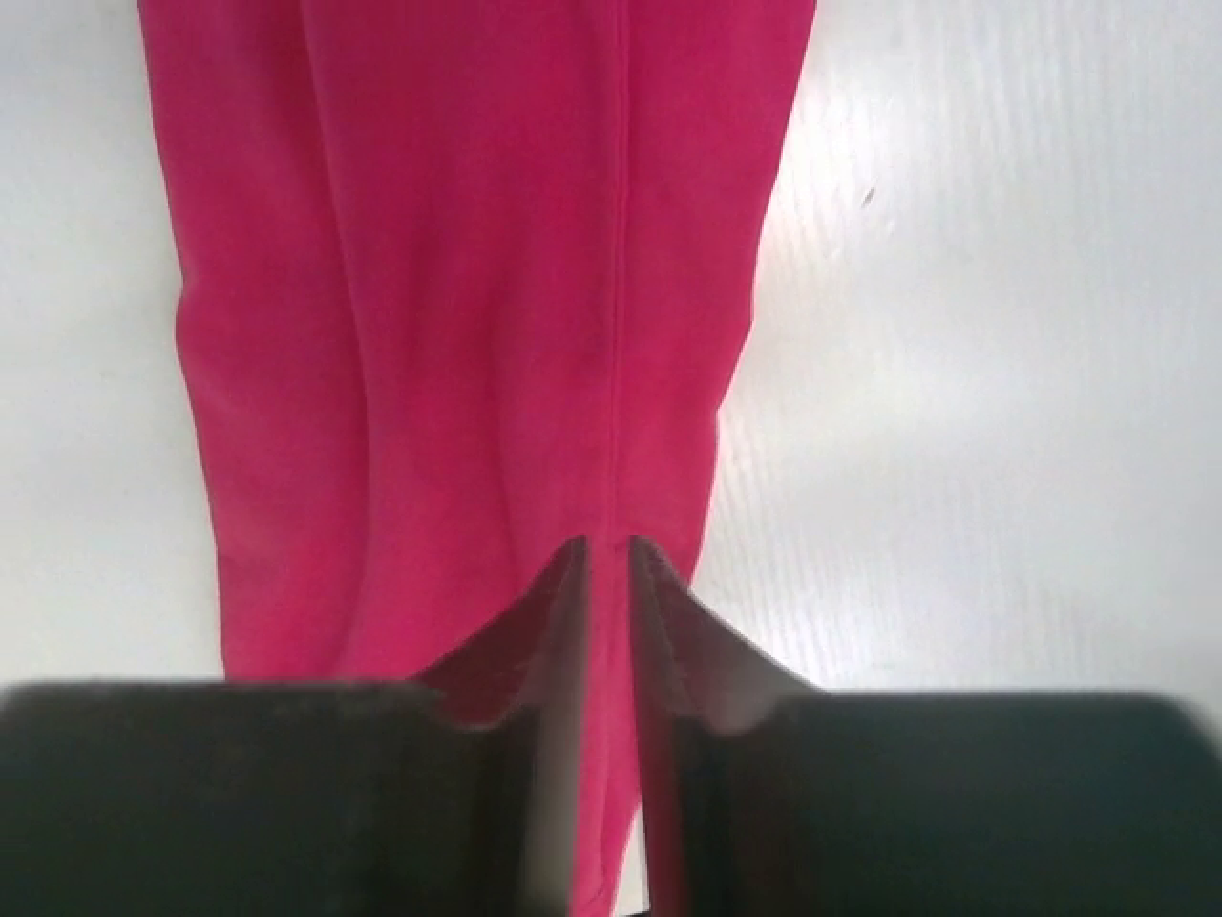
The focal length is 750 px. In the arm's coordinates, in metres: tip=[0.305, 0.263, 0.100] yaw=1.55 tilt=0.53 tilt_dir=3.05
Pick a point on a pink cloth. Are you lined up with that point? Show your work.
Pink cloth: at (468, 220)
Spot straight below the gripper: (600, 444)
Error right in the picture ≈ -0.032 m
Error up in the picture ≈ 0.062 m
Picture right, in the arm's axes = (cos(yaw), sin(yaw)) = (cos(1.55), sin(1.55)) = (0.021, 1.000)
Picture up, in the arm's axes = (-sin(yaw), cos(yaw)) = (-1.000, 0.021)
Move = error right × picture right + error up × picture up = -0.032 × (0.021, 1.000) + 0.062 × (-1.000, 0.021) = (-0.063, -0.031) m
New position = tip + move = (0.305, 0.263) + (-0.063, -0.031) = (0.242, 0.232) m
Length of the move = √((-0.063)² + (-0.031)²) = 0.070 m
Lined up (within 0.02 m)? 0.070 ≥ 0.02, so no
